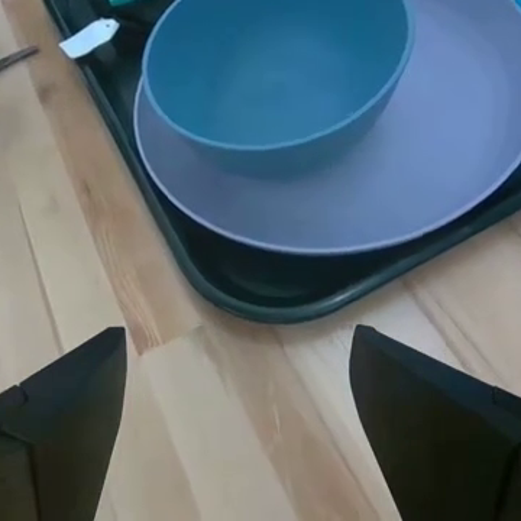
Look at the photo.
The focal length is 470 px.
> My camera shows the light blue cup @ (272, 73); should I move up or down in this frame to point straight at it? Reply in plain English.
Up, in the image.
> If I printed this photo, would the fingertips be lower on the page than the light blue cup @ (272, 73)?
Yes.
